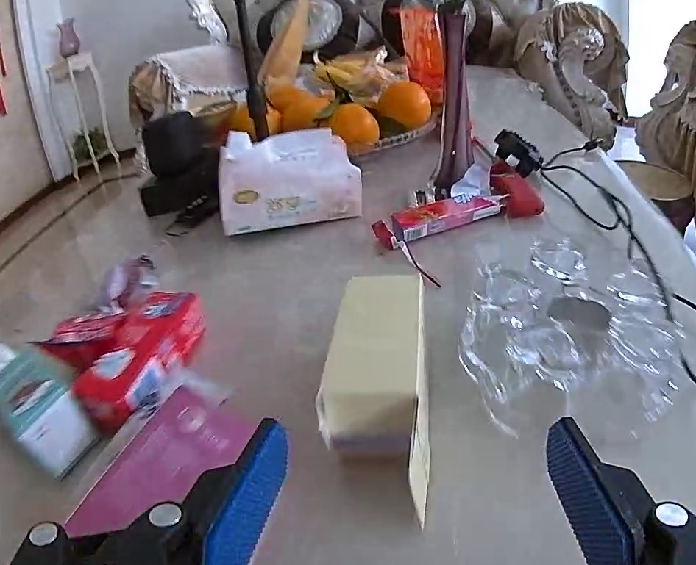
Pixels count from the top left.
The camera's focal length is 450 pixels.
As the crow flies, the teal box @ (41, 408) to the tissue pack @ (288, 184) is 11.1 inches.
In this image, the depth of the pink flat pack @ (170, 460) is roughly 7.3 inches.
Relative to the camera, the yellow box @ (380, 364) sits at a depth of 7.9 inches.
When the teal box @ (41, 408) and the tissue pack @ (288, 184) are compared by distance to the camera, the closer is the teal box.
